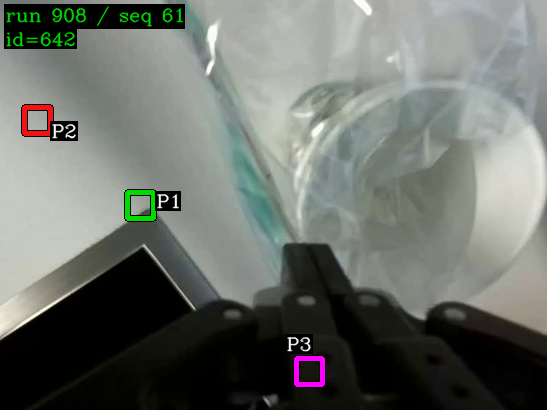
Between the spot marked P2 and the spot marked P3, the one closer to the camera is the spot marked P3.
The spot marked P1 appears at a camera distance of 29.7 centimetres.
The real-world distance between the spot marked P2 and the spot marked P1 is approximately 7.2 centimetres.
